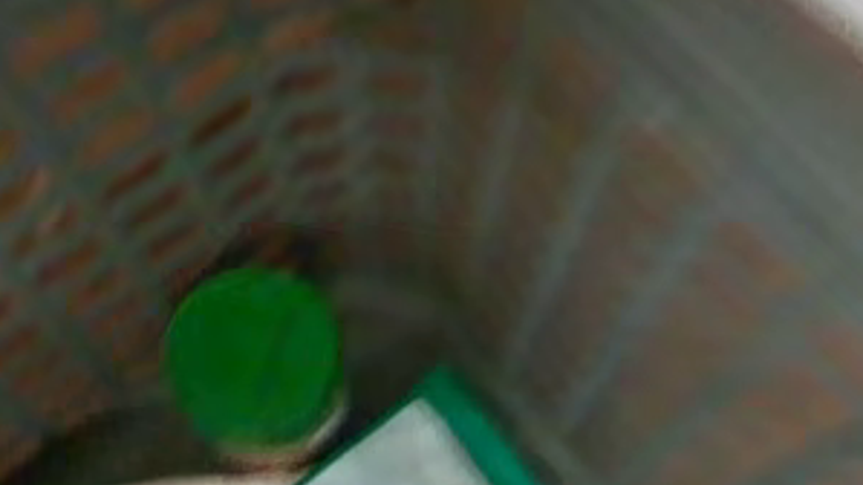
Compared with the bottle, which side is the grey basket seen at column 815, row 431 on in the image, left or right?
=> right
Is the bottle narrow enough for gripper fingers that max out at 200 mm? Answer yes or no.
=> yes
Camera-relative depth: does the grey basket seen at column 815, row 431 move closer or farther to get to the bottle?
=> farther
